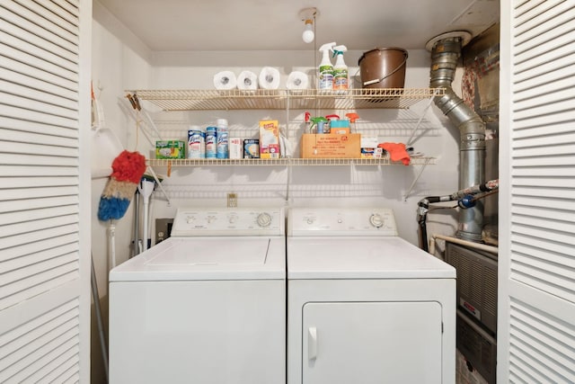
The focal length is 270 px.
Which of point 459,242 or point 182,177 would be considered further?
point 182,177

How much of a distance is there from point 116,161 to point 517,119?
1.96 m

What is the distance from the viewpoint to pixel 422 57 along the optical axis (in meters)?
2.01

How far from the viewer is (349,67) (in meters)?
2.00

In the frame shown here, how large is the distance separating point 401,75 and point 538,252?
1187 millimetres

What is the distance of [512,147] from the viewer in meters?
1.04

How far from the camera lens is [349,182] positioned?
2039 mm

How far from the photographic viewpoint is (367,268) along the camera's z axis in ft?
3.92

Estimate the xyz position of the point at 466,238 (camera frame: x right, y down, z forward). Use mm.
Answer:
(1155, 301, 1731)

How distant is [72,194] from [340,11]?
5.37ft

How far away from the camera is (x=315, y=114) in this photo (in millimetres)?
2004

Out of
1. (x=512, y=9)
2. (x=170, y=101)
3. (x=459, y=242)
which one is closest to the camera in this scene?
(x=512, y=9)

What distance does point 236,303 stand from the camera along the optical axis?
1.15 meters

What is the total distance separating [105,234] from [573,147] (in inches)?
84.2

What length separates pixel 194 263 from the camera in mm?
1259

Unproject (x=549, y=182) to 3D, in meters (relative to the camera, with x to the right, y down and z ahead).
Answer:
(0.89, -0.03, 0.91)

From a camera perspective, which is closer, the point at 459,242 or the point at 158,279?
the point at 158,279

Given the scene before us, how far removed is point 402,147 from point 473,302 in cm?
95

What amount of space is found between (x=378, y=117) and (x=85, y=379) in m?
2.19

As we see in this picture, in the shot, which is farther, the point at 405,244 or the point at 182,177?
the point at 182,177

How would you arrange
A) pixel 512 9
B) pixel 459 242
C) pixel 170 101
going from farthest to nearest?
pixel 170 101 > pixel 459 242 > pixel 512 9

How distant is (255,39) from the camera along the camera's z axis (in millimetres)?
1855

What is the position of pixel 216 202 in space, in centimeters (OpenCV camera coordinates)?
(-53, 8, 203)
